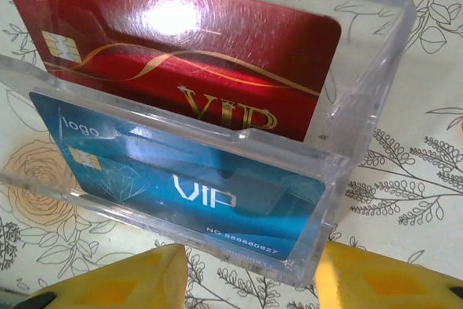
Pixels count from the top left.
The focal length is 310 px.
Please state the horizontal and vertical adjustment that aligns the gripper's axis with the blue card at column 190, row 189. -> left 1.8 centimeters, up 1.9 centimeters
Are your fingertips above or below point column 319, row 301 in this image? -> above
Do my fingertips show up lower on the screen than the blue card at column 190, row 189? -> yes
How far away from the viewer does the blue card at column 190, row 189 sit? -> 9.3 centimeters
